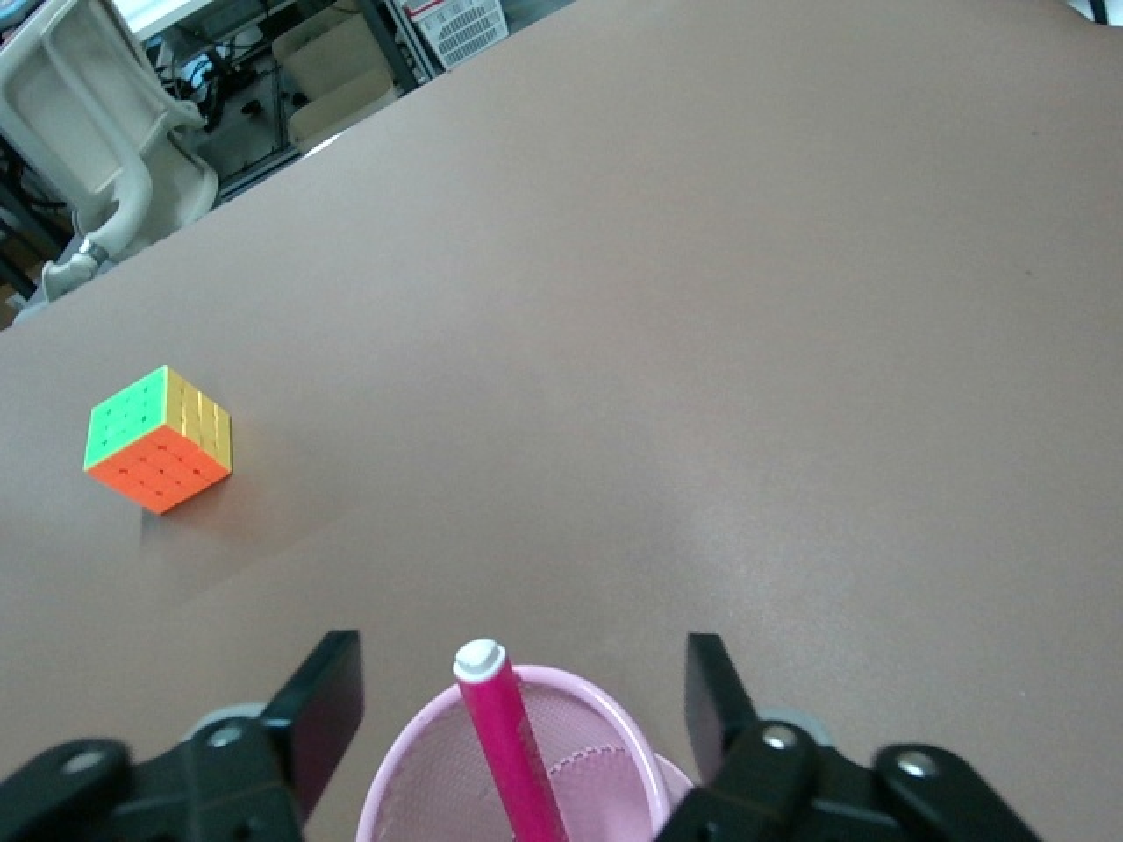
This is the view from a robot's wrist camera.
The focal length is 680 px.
Question: Suppose a laser rangefinder on the camera measures both. Which reflection returns later, the pink cup or the colored cube @ x=158, y=439?
Answer: The colored cube

Question: From the viewpoint of someone looking back toward the camera, is the colored cube @ x=158, y=439 on their right or left?
Answer: Right

Question: A curtain drawn sideways across the camera's view hides the colored cube @ x=158, y=439 sooner than the pink cup. Was it drawn from the right or left?
Answer: Left

